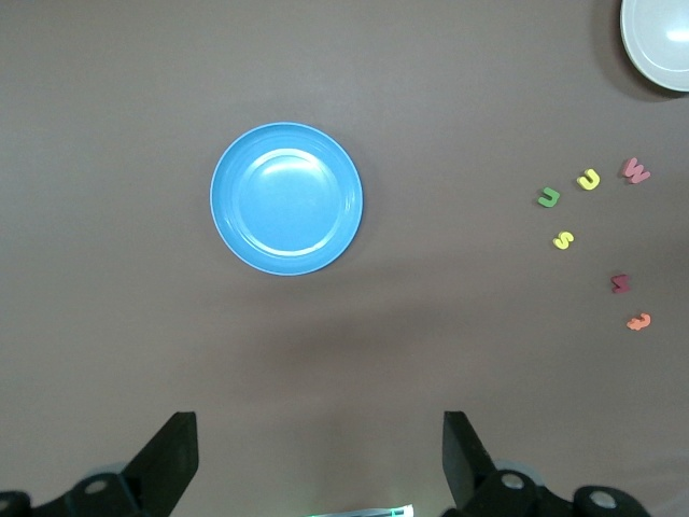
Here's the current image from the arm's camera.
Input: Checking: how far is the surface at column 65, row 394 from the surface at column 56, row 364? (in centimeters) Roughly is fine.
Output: 5 cm
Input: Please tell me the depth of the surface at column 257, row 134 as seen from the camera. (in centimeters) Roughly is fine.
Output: 53 cm
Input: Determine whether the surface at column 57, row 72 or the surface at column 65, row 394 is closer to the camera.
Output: the surface at column 57, row 72
